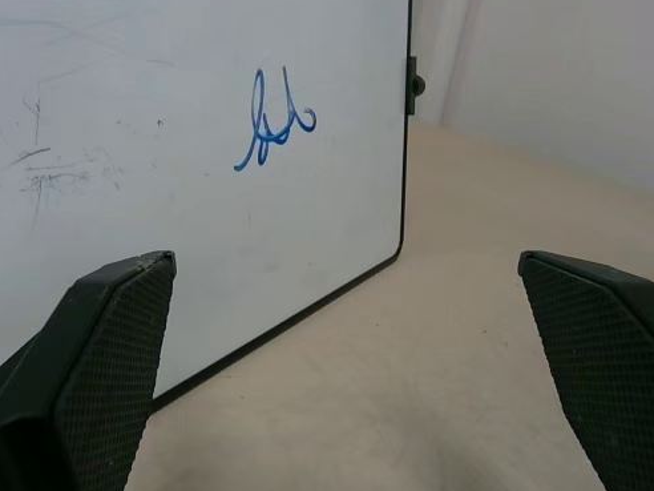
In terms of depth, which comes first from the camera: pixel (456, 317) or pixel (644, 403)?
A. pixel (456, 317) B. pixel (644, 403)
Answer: B
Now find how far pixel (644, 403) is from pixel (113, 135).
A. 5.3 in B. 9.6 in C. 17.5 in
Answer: A
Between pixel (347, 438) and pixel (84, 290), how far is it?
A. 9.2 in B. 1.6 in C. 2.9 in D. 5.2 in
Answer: D
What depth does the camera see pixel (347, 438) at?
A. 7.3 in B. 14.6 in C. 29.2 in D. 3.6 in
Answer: A
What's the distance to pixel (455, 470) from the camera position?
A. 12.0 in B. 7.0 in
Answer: B
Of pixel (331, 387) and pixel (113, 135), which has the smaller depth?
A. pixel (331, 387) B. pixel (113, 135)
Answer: B
